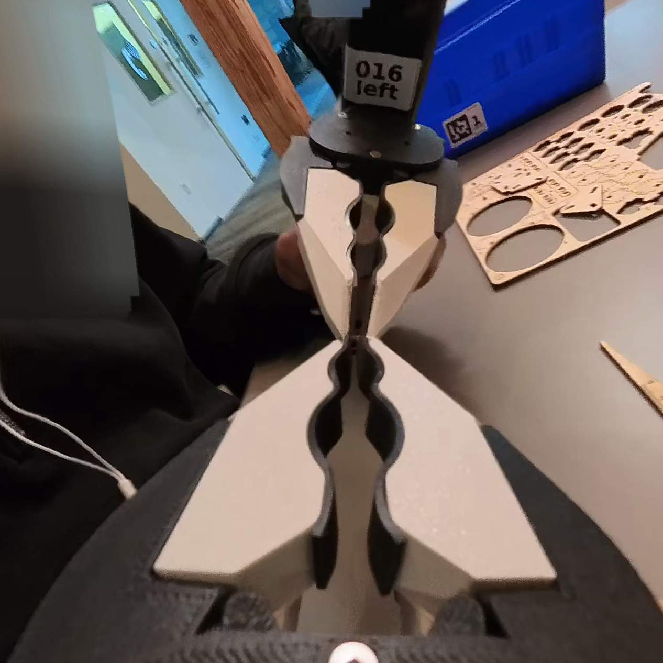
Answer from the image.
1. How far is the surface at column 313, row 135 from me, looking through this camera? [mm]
230 mm
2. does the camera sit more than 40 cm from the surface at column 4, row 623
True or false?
False
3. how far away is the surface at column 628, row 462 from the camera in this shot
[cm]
15.7 cm
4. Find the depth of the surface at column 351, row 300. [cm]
16.3 cm
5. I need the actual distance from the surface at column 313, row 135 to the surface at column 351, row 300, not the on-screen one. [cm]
11.1 cm
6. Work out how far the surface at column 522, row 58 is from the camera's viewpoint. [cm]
42.0 cm
